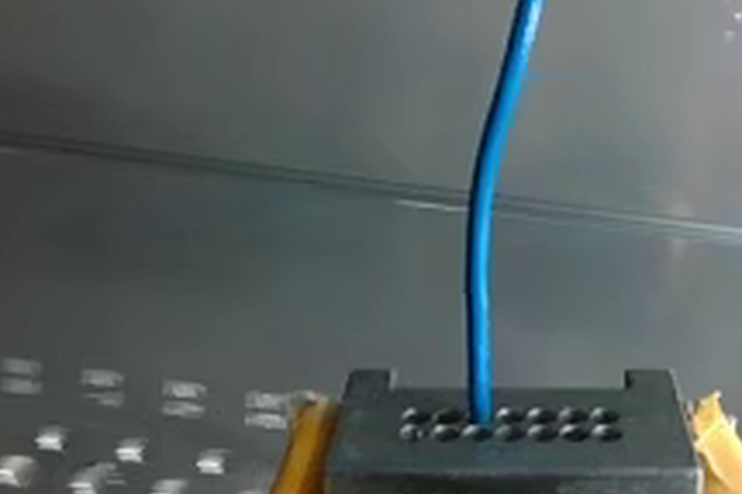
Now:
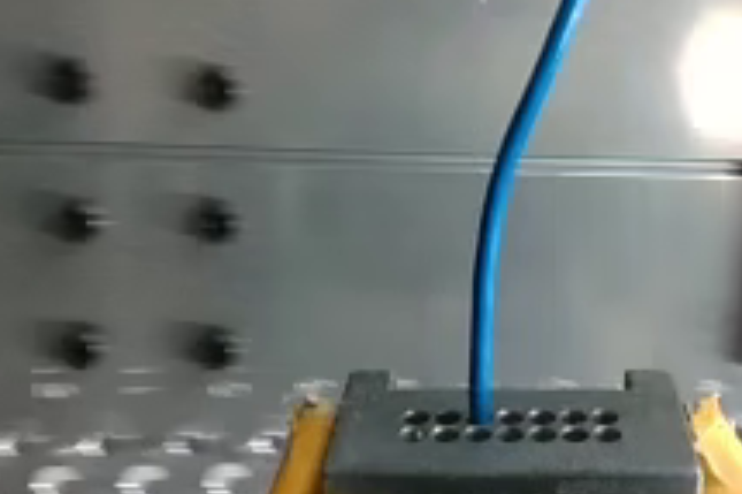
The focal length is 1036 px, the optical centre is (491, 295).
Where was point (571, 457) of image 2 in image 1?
moved
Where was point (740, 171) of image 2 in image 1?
out of view
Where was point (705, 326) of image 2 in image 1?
out of view
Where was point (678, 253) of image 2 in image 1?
out of view
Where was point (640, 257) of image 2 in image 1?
out of view
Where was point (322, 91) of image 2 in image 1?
out of view
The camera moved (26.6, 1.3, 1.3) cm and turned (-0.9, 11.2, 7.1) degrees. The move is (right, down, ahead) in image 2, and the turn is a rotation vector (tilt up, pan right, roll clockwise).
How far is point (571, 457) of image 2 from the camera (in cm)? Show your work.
Same point in image 1: it moved, so can't triangulate
Depth: about 11.4 cm
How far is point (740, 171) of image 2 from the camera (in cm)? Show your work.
Same point in image 1: out of view, so can't triangulate
Depth: about 24.7 cm
